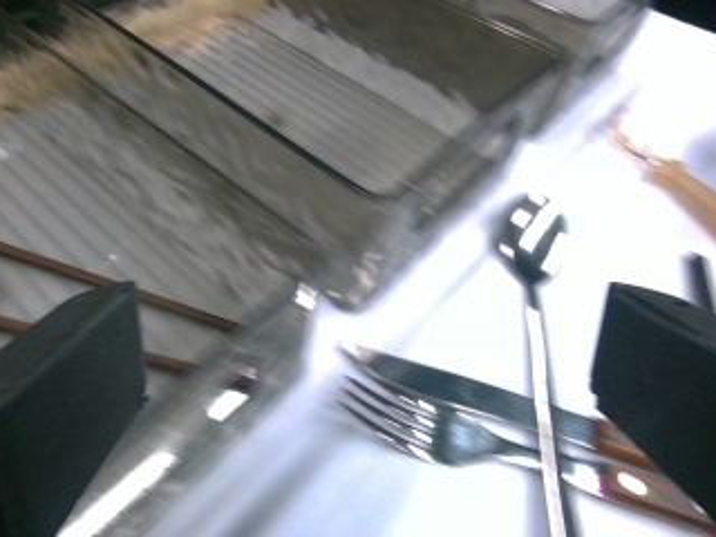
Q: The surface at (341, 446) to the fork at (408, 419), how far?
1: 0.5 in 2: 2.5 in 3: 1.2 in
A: 3
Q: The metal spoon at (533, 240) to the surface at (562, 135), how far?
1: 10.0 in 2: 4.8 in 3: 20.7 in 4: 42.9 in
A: 2
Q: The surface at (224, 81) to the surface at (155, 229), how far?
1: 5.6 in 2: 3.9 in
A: 1
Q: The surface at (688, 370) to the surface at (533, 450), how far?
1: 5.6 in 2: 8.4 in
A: 1
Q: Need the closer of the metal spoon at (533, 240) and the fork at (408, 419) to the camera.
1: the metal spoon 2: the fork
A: 2
